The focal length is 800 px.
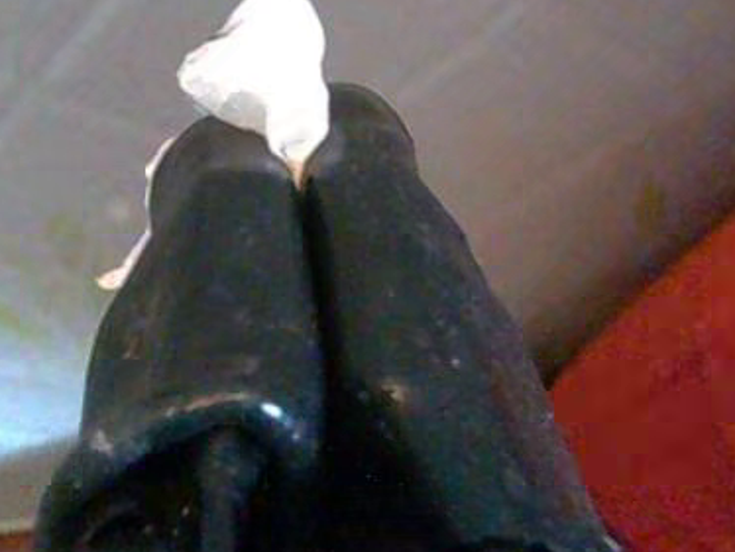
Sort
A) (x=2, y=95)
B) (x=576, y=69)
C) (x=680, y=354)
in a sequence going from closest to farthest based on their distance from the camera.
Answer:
(x=2, y=95) < (x=576, y=69) < (x=680, y=354)

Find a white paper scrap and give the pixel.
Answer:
(262,69)

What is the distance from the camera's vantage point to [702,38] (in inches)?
10.42

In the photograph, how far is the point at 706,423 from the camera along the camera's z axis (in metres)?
0.321

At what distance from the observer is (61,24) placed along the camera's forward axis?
0.191 meters

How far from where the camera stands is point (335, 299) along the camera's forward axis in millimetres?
63

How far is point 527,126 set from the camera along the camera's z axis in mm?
292

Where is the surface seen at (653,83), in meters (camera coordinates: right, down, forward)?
(0.099, -0.068, 0.284)

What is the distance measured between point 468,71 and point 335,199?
196 millimetres

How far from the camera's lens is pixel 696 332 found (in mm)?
309

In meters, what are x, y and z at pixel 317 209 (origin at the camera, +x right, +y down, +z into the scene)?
(-0.005, -0.006, 0.071)

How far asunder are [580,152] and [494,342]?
0.273m

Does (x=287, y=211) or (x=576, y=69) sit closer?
(x=287, y=211)

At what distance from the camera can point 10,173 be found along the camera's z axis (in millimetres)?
246

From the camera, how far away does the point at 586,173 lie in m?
0.337

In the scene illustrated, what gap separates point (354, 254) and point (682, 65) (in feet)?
0.818

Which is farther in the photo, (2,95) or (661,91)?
(661,91)

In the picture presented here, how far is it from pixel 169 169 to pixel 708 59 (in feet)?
0.826
